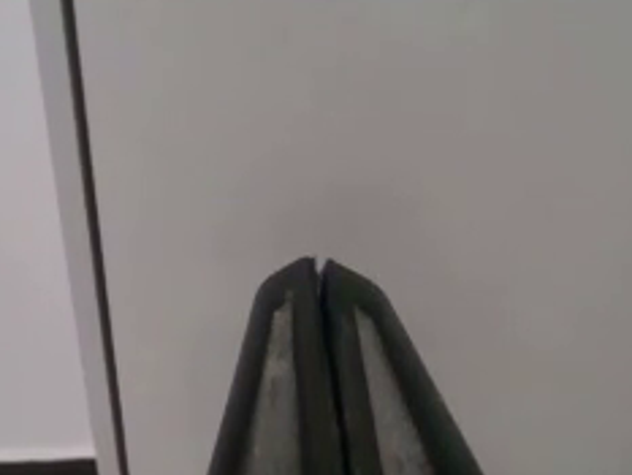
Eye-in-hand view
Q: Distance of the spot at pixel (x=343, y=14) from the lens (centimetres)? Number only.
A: 25.2
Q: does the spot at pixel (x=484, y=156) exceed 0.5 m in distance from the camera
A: no
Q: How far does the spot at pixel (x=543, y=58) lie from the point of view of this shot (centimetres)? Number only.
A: 27.0
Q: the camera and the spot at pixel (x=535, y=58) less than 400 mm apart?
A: yes
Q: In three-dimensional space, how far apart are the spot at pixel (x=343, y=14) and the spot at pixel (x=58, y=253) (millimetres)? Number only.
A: 383
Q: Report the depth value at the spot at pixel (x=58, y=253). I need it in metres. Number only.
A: 0.584
